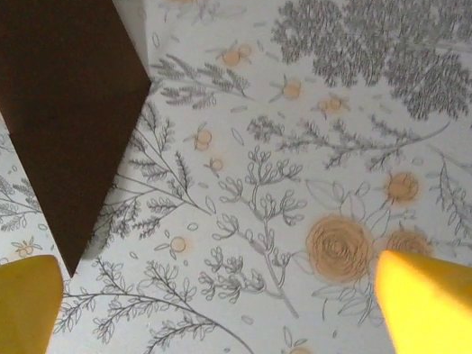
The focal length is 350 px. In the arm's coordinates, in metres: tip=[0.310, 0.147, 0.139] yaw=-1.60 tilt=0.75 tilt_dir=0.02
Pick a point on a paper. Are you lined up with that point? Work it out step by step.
Paper: at (59, 102)
Spot straight below the gripper: (228, 259)
Offset right in the image ≈ -0.108 m
Offset up in the image ≈ 0.100 m
Image right, in the arm's axes = (cos(yaw), sin(yaw)) = (cos(-1.60), sin(-1.60)) = (-0.029, -1.000)
Image up, in the arm's axes = (-sin(yaw), cos(yaw)) = (1.000, -0.029)
Move = offset right * image right + offset up * image up = -0.108 * (-0.029, -1.000) + 0.100 * (1.000, -0.029) = (0.103, 0.105) m
Goal = tip + move = (0.310, 0.147) + (0.103, 0.105) = (0.413, 0.252) m
Length of the move = sqrt(0.103^2 + 0.105^2) = 0.147 m
Lined up (within 0.02 m)? 0.147 >= 0.02, so no
